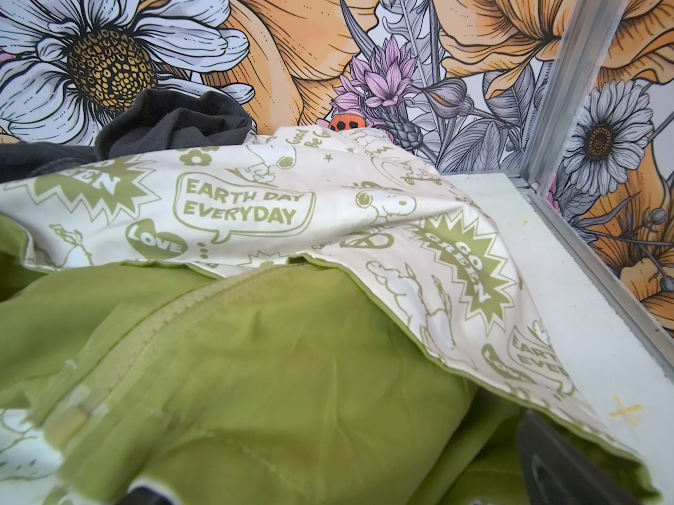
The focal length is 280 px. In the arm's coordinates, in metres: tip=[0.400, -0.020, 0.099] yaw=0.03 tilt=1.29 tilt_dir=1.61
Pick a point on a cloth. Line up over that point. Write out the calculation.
Cloth: at (171, 120)
Where the gripper would land: (377, 494)
Error right in the image ≈ -0.169 m
Error up in the image ≈ 0.220 m
Image right, in the arm's axes = (cos(yaw), sin(yaw)) = (cos(0.03), sin(0.03)) = (1.000, 0.030)
Image up, in the arm's axes = (-sin(yaw), cos(yaw)) = (-0.030, 1.000)
Move = error right × image right + error up × image up = -0.169 × (1.000, 0.030) + 0.220 × (-0.030, 1.000) = (-0.176, 0.215) m
New position = tip + move = (0.400, -0.020) + (-0.176, 0.215) = (0.224, 0.195) m
Length of the move = √((-0.176)² + 0.215²) = 0.278 m
Lined up already (within 0.02 m)? 0.278 ≥ 0.02, so no
